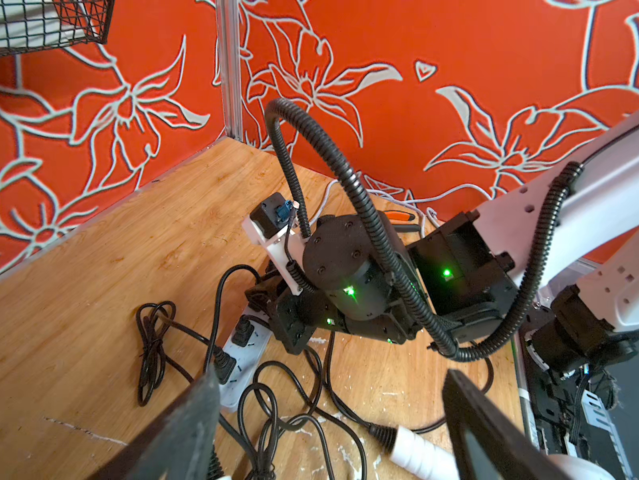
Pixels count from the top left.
The image puts point (265, 65) at a depth of 63.9 centimetres.
The image puts point (367, 395) at a depth of 34.8 centimetres.
The image puts point (84, 380) at a depth of 31.5 centimetres.
The image puts point (567, 247) at a depth of 17.5 centimetres.
The image puts point (297, 306) at a depth of 27.8 centimetres.
The image puts point (185, 53) at a depth of 54.4 centimetres.
